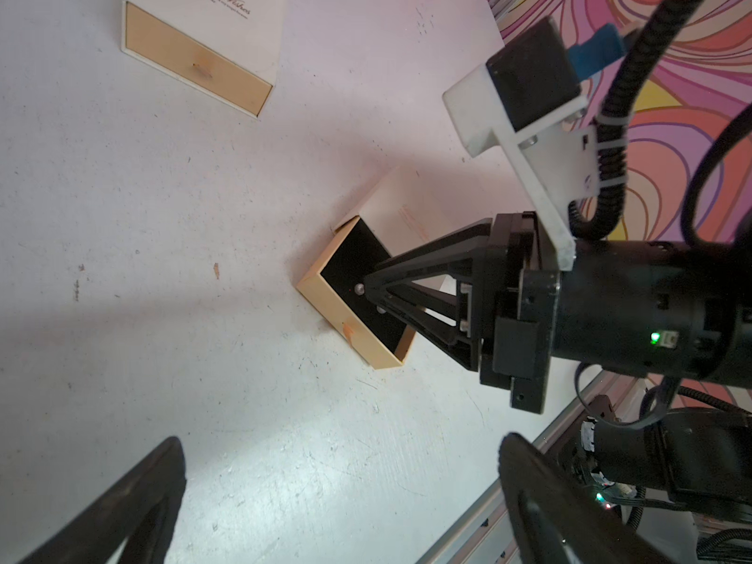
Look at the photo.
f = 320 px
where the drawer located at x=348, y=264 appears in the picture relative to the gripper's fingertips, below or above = above
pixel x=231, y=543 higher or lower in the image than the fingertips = lower
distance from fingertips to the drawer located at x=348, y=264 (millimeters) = 142
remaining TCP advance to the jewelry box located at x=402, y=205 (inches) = 8.0
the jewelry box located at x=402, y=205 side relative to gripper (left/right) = right
